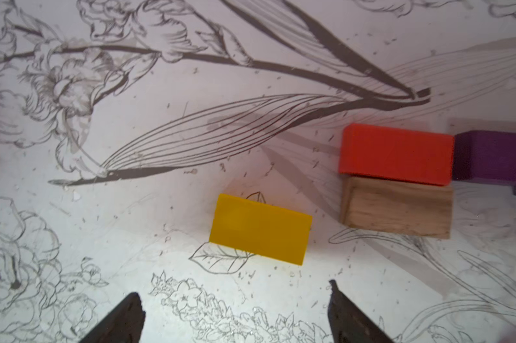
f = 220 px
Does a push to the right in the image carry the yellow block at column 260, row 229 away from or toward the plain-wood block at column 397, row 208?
Toward

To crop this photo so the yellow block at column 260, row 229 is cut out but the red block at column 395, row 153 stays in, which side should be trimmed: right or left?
Left

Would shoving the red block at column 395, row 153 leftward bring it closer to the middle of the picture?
Yes

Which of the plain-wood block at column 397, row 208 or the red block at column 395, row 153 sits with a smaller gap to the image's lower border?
The plain-wood block

